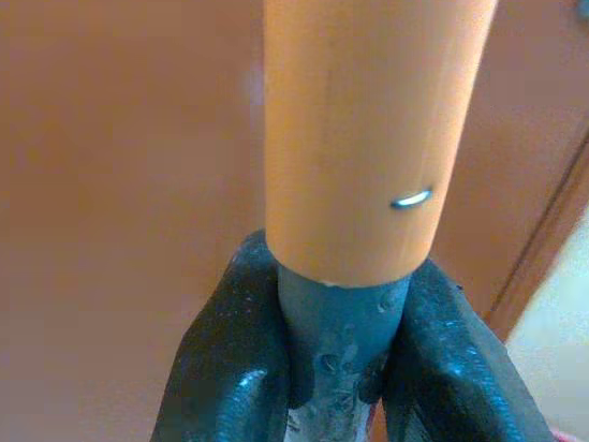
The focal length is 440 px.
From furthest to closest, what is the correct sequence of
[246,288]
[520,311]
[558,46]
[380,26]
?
[520,311]
[558,46]
[246,288]
[380,26]

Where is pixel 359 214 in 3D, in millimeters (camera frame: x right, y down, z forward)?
(8, -1, 57)

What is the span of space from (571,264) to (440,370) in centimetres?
63.0

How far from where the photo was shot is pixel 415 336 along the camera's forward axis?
66 mm

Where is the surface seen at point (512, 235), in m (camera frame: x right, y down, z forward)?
(0.272, 0.018, 0.547)

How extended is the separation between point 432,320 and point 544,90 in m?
0.462

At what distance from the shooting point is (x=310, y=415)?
0.260ft

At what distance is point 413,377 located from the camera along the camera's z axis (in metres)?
0.065

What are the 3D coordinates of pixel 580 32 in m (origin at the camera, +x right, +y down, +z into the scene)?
(0.266, -0.175, 0.409)

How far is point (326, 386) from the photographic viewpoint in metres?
0.072

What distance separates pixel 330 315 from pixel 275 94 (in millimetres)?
32

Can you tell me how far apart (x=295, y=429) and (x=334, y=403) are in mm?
14

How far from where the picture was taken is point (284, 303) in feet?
0.222

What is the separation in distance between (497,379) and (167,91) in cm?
38.3

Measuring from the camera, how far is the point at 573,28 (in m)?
0.406

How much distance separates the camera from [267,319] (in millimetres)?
67

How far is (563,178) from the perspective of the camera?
0.506 m

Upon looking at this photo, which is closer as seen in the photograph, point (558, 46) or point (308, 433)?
point (308, 433)

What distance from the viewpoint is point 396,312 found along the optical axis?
0.066 meters

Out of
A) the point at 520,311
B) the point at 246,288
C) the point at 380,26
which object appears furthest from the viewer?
the point at 520,311

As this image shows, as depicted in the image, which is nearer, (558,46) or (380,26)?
(380,26)

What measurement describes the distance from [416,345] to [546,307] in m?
0.664

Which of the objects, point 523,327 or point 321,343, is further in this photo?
point 523,327
